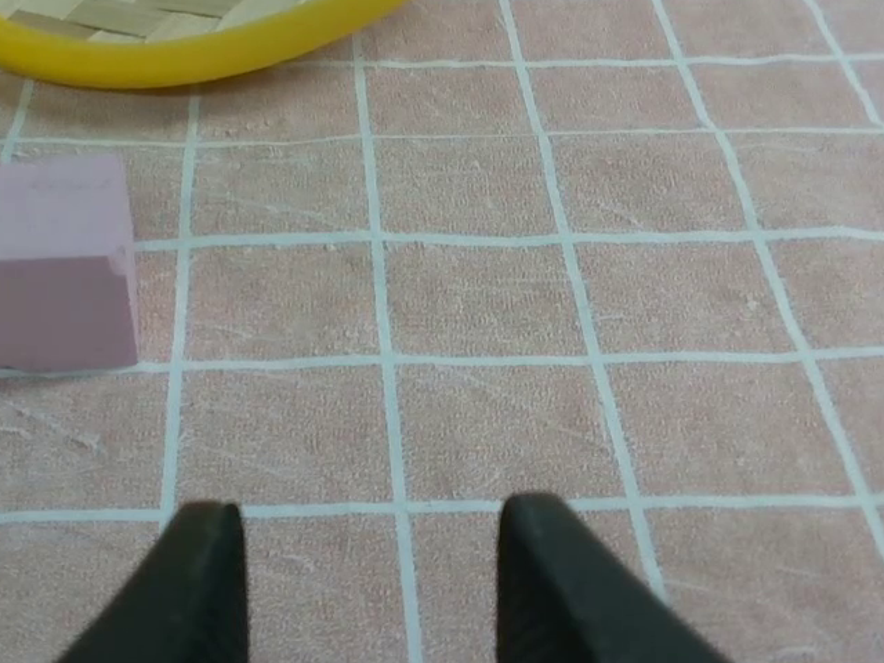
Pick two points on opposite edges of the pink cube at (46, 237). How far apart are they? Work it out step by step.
Actual size: about 4.7 cm
Edges: (42, 160), (54, 370)
Apparent size = sqrt((54 - 42)^2 + (370 - 160)^2) = 210 px
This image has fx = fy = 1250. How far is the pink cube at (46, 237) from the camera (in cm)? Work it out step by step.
Distance = focal length * actual size / apparent size = 1250 * 4.7 / 210 = 28.0 cm
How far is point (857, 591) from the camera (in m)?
0.25
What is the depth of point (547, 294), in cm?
30.3
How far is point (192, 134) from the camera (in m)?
0.35
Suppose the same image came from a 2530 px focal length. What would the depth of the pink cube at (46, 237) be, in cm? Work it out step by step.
Distance = focal length * actual size / apparent size = 2530 * 4.7 / 210 = 56.6 cm
